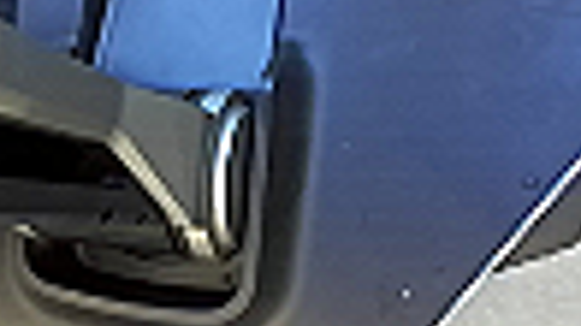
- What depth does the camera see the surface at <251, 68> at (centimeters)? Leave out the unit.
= 43.6
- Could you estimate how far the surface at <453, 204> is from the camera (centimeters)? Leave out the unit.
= 39.2
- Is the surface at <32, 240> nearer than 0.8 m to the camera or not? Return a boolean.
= True
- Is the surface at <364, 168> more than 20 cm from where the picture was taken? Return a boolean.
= True
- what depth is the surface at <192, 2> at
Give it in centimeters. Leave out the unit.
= 47.3
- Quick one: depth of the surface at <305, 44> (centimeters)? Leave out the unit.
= 43.3
